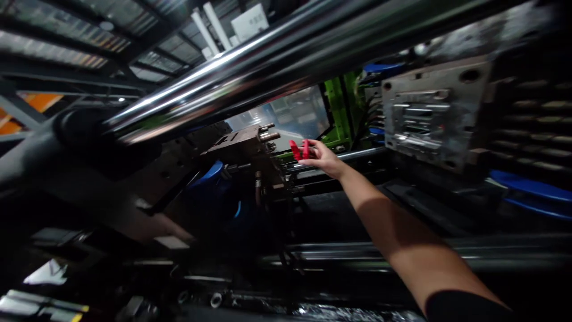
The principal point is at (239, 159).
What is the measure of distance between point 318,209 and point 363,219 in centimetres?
72.3

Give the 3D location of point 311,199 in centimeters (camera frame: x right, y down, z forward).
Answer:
(52.1, 38.2, 101.5)

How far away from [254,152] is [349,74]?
3.096 ft

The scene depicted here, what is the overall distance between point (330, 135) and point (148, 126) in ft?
3.99

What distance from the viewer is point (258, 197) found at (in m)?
0.38

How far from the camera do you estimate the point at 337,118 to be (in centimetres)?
99.0

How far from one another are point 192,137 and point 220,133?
0.24m

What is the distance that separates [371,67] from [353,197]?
0.65 metres

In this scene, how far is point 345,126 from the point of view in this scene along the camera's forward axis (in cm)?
101.2

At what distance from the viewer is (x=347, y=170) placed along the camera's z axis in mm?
330

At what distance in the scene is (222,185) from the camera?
38.7 centimetres

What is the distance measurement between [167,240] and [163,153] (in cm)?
27.1

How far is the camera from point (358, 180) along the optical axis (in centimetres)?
31.5

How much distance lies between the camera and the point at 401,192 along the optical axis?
0.78m

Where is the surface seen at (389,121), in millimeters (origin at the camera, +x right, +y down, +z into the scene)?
(559, -186, 523)

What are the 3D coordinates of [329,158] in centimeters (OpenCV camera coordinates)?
(22.7, -0.4, 35.7)

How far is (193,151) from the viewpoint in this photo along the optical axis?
436mm

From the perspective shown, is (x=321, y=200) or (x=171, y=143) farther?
(x=321, y=200)

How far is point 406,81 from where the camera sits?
1.296 feet
